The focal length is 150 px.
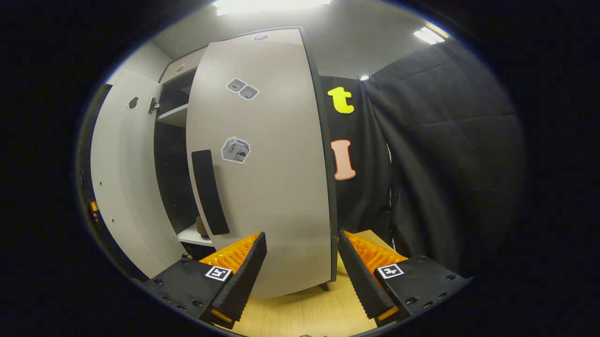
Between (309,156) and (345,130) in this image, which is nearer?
(309,156)

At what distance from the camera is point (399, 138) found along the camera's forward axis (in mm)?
795

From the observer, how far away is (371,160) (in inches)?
40.02

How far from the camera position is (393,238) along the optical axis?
2.680ft

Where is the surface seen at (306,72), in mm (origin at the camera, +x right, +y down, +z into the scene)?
(15, -256, 271)

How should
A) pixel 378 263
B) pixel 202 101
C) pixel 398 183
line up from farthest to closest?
pixel 398 183, pixel 202 101, pixel 378 263

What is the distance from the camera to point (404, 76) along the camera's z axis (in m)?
0.591

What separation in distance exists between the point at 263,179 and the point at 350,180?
0.873 meters

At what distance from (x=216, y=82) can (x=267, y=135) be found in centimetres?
18.3

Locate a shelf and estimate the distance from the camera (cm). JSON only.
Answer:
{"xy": [191, 235], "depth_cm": 35.8}

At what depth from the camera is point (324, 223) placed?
1.017 ft

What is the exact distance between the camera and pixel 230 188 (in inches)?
10.08

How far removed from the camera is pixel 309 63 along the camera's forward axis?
0.270 meters

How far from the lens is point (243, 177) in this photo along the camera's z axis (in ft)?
0.857

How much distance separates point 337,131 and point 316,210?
863 millimetres

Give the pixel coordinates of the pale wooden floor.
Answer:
(300, 313)

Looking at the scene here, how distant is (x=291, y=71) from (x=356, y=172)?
0.927 m

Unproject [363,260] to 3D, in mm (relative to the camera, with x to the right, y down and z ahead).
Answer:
(46, 73, 83)

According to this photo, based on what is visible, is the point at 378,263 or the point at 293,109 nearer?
the point at 378,263
